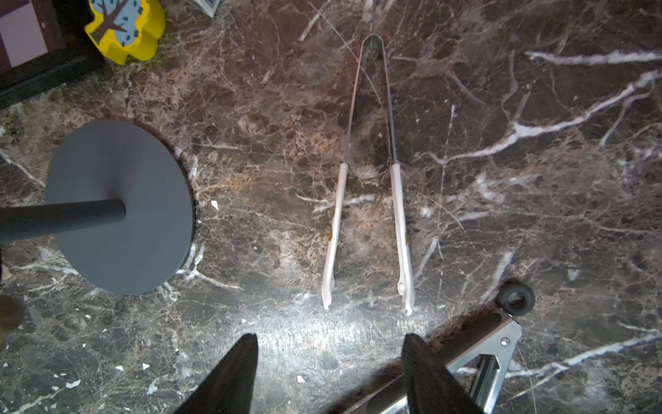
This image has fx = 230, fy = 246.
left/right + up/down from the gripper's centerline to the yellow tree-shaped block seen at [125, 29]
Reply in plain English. Needs 0.151 metres to the left and 0.125 metres up to point at the yellow tree-shaped block seen at [125, 29].
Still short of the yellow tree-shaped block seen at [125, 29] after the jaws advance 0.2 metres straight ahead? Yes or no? No
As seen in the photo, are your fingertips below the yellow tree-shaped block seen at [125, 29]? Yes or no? Yes.
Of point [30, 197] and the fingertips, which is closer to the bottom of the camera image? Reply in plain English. The fingertips are closer to the bottom edge than point [30, 197].
